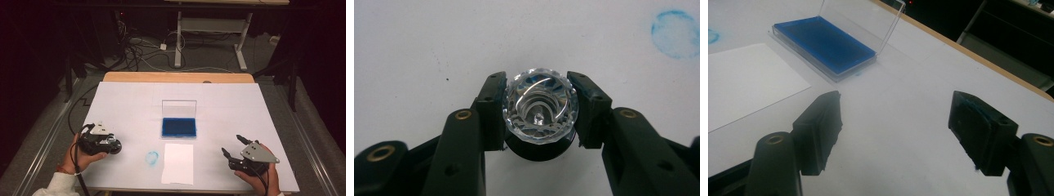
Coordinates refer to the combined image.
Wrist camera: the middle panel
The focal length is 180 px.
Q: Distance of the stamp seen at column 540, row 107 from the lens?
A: approximately 9.4 cm
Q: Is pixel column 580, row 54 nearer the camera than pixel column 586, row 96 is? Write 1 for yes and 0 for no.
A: 0
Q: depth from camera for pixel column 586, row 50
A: approximately 15.9 cm
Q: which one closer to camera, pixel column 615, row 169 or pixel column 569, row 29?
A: pixel column 615, row 169
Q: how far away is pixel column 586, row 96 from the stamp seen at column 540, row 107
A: approximately 2.4 cm
